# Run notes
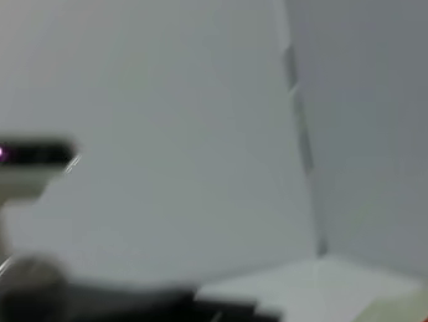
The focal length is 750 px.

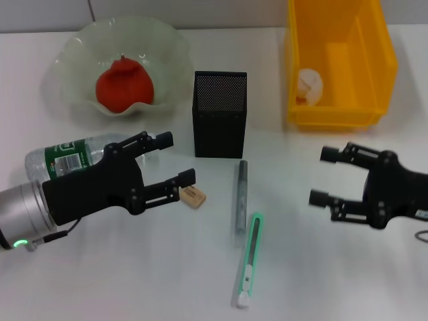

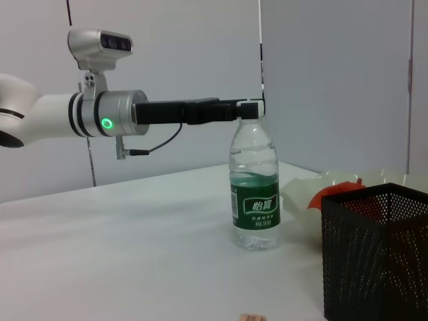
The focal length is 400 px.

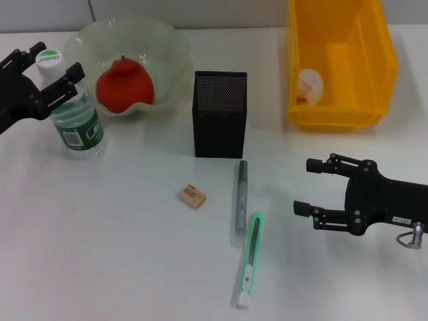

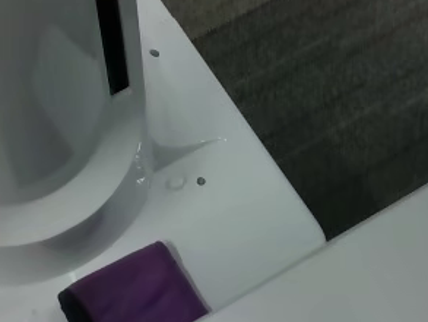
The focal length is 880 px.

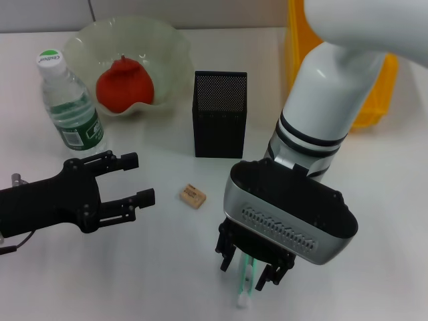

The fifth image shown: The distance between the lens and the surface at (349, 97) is 45 inches.
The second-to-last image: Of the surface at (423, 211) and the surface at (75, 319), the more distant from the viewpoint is the surface at (75, 319).
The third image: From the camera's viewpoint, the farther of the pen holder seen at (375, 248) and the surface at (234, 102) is the surface at (234, 102).
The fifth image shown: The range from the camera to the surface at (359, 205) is 43 inches.
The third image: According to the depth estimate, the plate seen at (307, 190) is 22 inches from the camera.
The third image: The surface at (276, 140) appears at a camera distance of 37 inches.
